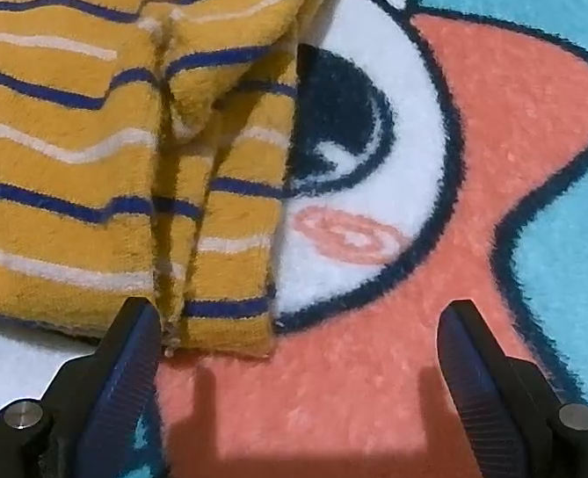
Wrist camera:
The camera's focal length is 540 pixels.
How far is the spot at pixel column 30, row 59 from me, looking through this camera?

174 mm

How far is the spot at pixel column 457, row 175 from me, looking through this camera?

202 mm

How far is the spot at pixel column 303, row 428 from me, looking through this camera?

164 mm

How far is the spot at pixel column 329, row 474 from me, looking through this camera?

157 mm

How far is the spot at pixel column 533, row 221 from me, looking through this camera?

190 mm

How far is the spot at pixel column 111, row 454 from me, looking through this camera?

85 mm

